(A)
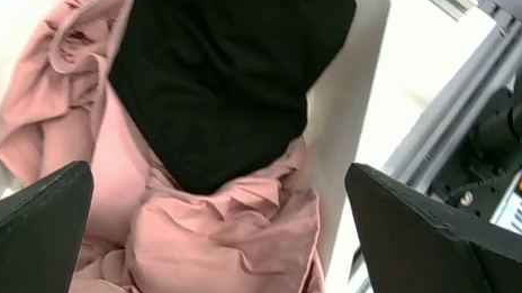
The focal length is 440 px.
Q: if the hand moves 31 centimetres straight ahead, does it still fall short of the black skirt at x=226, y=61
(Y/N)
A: N
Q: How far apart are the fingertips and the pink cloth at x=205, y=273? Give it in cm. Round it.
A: 16 centimetres from the fingertips.
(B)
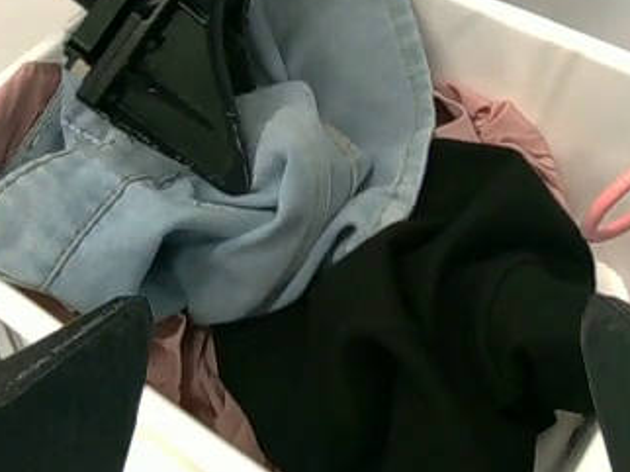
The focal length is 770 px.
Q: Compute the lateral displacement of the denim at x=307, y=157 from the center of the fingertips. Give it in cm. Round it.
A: My estimate is 3 centimetres to the left.
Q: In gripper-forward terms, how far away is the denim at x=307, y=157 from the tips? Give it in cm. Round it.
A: Around 16 centimetres forward.
